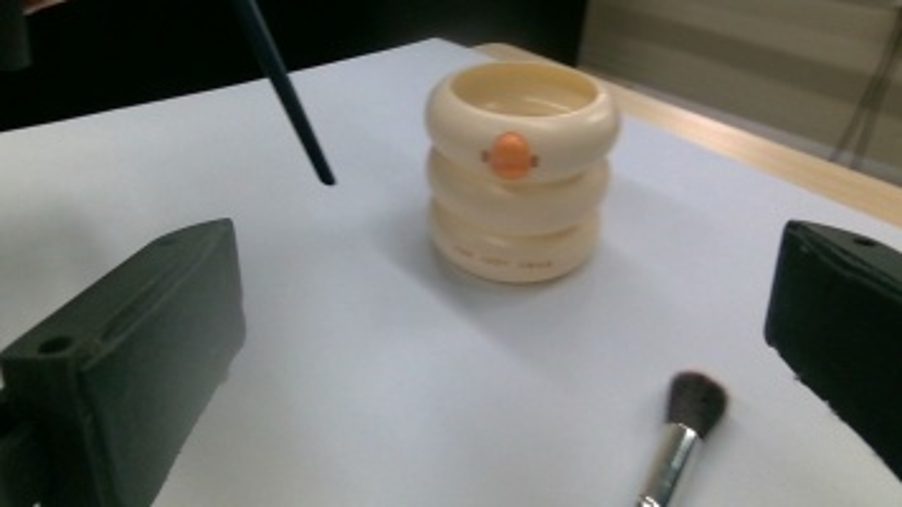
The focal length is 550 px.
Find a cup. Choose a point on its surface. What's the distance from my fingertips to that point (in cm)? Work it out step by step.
Where the fingertips would meet: pixel (499, 233), depth ≈ 11.2 cm
Cup: pixel (523, 168), depth ≈ 25.3 cm
Forward = object depth - fingertip depth = 25.3 - 11.2 = 14.1 cm
Right of the fingertips ≈ 2.2 cm
Down from the fingertips ≈ -2.2 cm
Distance = √(forward² + right² + down²) = √(14.1² + 2.2² + (-2.2)²) = 14.4 cm
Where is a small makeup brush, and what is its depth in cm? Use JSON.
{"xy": [682, 432], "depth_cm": 21.6}
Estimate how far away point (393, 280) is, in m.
0.309
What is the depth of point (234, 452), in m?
0.220
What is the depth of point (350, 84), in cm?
55.8
